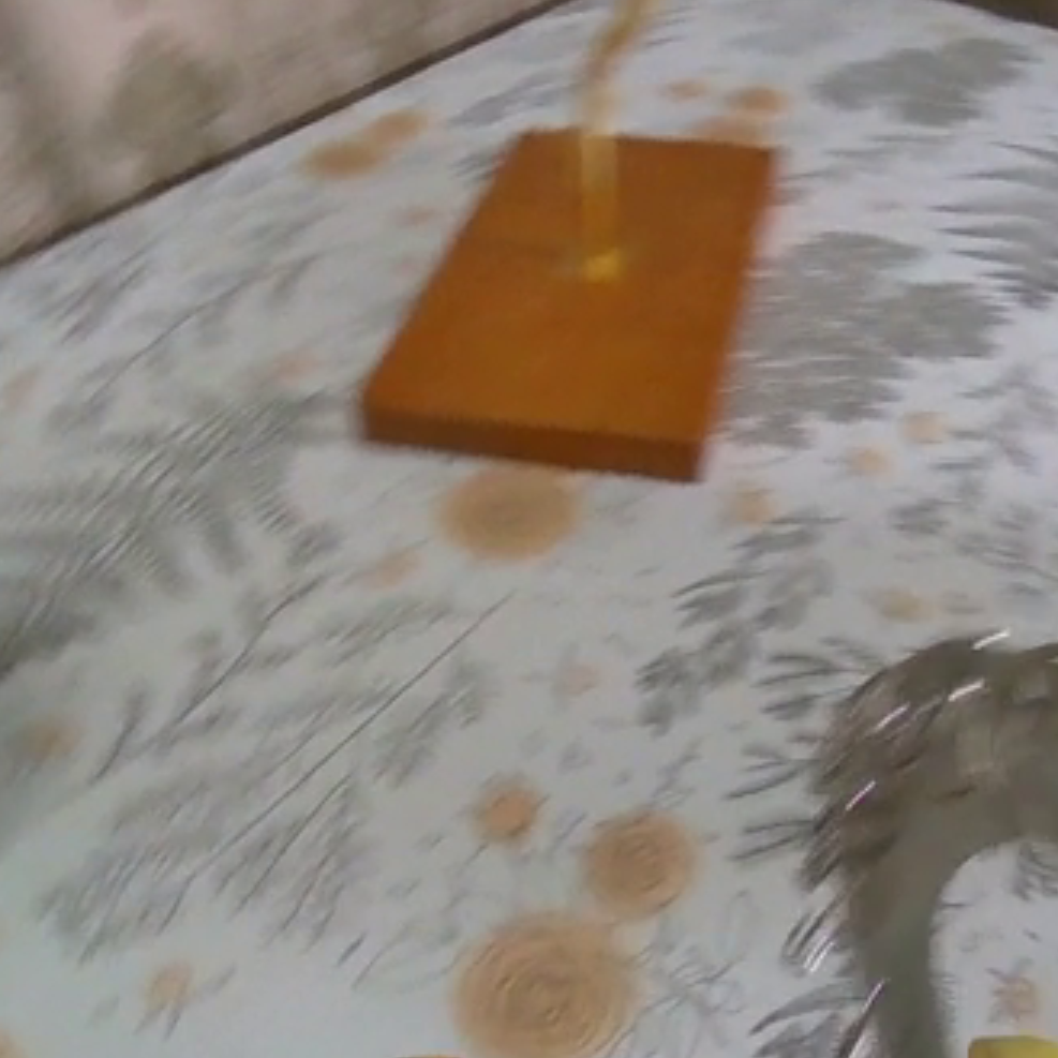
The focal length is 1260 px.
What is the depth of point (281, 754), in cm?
34.2
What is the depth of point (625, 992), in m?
0.294
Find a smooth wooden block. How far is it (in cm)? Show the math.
Position in the image: (574, 303)
Opposite edges: (434, 276), (737, 318)
Span in the image = sqrt((737 - 434)^2 + (318 - 276)^2) = 306 px
Actual span: about 11.7 cm
Distance from the camera = focal length * actual span / span in the image = 1260 * 11.7 / 306 = 48.2 cm
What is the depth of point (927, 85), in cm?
63.4
